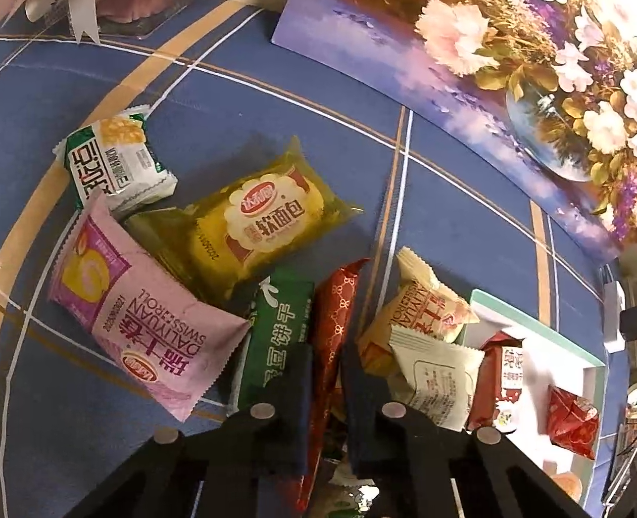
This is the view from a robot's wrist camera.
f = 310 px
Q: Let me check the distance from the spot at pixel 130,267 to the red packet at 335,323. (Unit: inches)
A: 3.4 inches
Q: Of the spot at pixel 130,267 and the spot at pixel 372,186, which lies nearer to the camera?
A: the spot at pixel 130,267
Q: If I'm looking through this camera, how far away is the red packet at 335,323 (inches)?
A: 4.7 inches
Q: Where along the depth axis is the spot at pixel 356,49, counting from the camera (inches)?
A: 9.4 inches
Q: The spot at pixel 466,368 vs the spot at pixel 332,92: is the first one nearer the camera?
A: yes
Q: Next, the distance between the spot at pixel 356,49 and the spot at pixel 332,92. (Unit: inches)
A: 2.1 inches
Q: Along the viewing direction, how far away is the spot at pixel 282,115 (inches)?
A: 8.5 inches
